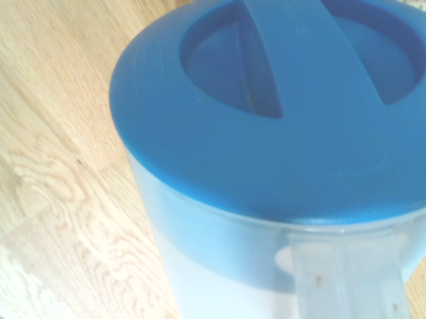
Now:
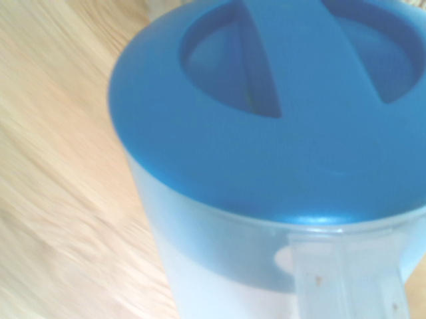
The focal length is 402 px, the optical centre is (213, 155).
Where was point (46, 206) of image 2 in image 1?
[26, 140]
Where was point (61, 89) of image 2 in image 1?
[58, 17]
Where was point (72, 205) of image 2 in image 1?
[53, 144]
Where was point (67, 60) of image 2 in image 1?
out of view
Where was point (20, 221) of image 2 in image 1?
out of view
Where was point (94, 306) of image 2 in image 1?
[63, 247]
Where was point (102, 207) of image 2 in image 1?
[85, 151]
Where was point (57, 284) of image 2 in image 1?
[28, 220]
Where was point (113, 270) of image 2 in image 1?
[87, 216]
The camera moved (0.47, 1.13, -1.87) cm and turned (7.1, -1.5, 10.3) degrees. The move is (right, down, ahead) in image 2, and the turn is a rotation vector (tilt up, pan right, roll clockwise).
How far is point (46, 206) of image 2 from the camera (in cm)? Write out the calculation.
Same point in image 1: (26, 140)
Lens distortion: small
Corrected for the turn = (26, 140) rotated by (-7.1, 1.5, -10.3) degrees = (42, 222)
Parallax in y = 222 - 206 = 16 px
Pixels from centre = 222 - 155 = 67 px
Depth = (focal length * move down - pixels from centre * move ahead) / parallax = (402 * 1.13 - 67 * (-1.87)) / 16 = (454.26 - (-125.29)) / 16 = 579.55 / 16 = 36.2 cm
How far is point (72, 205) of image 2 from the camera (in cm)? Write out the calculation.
Same point in image 1: (53, 144)
Lens distortion: small
Corrected for the turn = (53, 144) rotated by (-7.1, 1.5, -10.3) degrees = (69, 221)
Parallax in y = 221 - 205 = 16 px
Pixels from centre = 221 - 155 = 66 px
Depth = (focal length * move down - pixels from centre * move ahead) / parallax = (402 * 1.13 - 66 * (-1.87)) / 16 = (454.26 - (-123.42)) / 16 = 577.68 / 16 = 36.1 cm
